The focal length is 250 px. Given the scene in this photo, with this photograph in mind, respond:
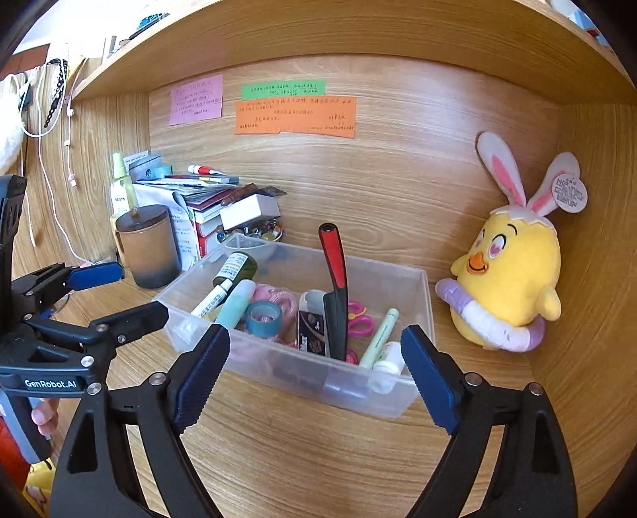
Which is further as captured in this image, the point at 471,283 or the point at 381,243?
the point at 381,243

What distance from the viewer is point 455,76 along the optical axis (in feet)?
0.720

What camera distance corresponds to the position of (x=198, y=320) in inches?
7.48

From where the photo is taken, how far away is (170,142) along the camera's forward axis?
0.418 metres

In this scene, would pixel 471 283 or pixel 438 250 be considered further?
pixel 438 250

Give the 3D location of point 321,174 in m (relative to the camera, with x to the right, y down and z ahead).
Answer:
(0.012, -0.140, 0.365)

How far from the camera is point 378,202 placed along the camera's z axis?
14.00 inches

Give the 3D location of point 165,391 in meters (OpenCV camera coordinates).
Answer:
(-0.049, 0.042, 0.063)

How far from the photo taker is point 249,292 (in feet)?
0.827

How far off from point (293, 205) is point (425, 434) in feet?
1.227

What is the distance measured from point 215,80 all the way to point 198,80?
45 millimetres

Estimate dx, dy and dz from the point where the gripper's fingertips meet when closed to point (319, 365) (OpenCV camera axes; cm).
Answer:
(0.3, 3.6, 3.9)

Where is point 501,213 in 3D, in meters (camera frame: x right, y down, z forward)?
(0.223, -0.061, 0.224)

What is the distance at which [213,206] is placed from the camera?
360 millimetres

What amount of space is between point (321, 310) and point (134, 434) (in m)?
0.250

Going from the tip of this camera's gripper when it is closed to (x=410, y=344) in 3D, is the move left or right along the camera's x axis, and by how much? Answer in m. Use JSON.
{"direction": "right", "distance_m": 0.043}

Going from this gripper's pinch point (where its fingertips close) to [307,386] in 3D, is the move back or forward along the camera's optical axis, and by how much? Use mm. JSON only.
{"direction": "forward", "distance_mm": 65}

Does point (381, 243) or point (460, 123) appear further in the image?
point (381, 243)

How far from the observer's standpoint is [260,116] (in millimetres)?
346

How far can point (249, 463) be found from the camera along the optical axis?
14.8 cm

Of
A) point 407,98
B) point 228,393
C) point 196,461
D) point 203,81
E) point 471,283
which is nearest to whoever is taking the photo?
point 196,461

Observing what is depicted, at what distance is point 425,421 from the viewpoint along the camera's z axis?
0.183 m

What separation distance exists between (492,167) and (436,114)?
10.5 centimetres

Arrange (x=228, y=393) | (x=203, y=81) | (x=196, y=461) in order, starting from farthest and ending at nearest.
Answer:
(x=203, y=81), (x=228, y=393), (x=196, y=461)

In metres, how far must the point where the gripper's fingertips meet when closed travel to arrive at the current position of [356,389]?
0.084

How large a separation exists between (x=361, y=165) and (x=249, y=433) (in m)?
0.360
